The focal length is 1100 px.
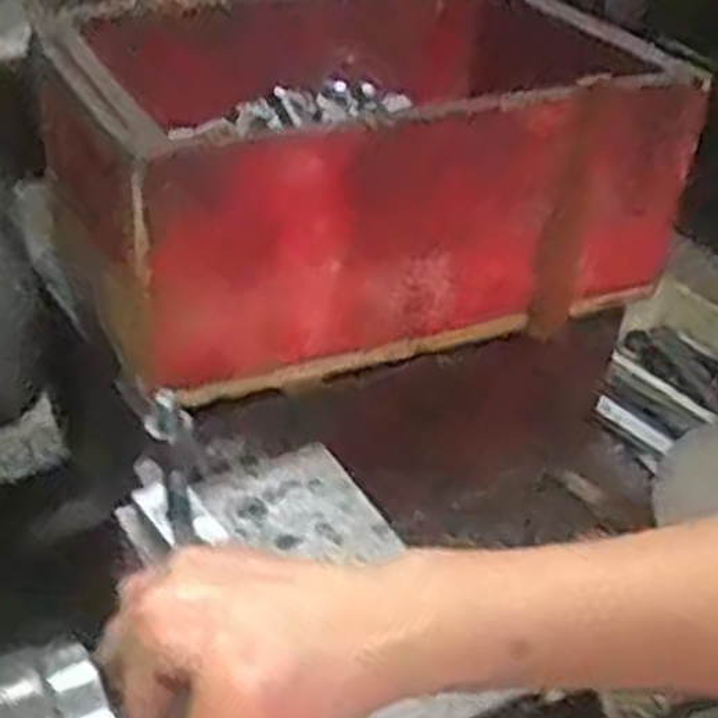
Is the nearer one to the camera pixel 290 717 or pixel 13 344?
pixel 290 717

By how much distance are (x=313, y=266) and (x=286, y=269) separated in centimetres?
1.8

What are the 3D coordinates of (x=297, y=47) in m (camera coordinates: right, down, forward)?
(-0.045, -0.226, 0.812)

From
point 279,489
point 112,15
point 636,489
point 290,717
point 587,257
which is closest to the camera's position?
point 290,717

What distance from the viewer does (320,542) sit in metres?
0.513

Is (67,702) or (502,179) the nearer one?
(67,702)

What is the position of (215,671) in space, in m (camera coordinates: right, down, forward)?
(-0.046, 0.100, 0.347)

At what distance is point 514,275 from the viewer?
0.697m

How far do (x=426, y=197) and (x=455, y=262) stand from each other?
0.186 feet

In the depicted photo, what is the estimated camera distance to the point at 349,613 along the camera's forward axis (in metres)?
0.360

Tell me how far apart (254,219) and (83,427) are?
0.363 metres

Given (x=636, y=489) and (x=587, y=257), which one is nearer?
(x=587, y=257)

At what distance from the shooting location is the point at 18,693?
0.374m

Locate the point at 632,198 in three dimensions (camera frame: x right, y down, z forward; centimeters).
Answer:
(16.9, -9.9, 69.5)

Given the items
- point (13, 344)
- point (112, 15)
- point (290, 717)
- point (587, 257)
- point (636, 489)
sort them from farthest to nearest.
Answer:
point (636, 489) > point (112, 15) > point (587, 257) > point (13, 344) > point (290, 717)

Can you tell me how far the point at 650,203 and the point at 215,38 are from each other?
0.331m

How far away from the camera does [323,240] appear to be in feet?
1.961

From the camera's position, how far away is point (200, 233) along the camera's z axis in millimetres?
557

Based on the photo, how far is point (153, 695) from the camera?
0.364 m

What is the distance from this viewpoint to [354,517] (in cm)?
52.9

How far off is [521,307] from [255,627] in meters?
0.405

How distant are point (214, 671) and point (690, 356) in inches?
26.79

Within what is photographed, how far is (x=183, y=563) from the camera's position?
1.225 ft
